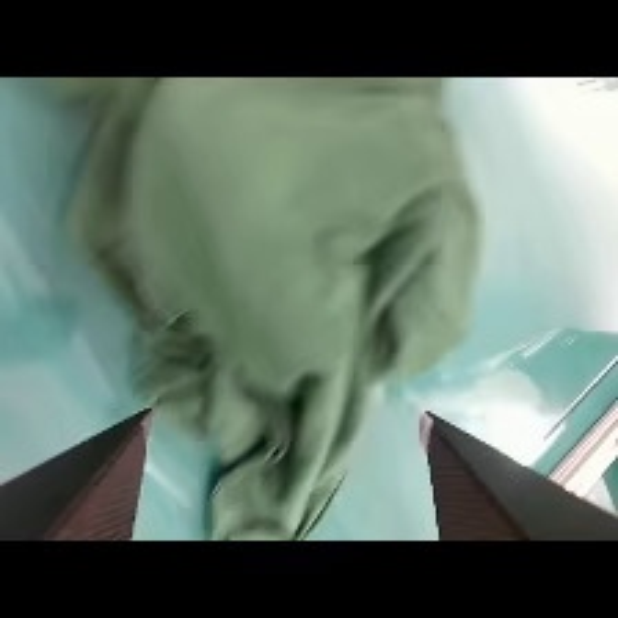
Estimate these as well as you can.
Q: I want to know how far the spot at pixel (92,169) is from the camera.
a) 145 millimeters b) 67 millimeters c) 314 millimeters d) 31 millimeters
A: c
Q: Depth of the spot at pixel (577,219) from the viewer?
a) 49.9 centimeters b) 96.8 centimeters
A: a
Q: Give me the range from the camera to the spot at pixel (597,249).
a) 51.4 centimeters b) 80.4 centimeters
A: a
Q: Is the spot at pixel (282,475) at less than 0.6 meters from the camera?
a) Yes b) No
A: a
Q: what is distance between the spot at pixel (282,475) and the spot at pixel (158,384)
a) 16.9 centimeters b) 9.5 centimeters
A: b
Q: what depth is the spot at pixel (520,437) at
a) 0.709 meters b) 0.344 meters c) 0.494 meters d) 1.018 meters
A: c
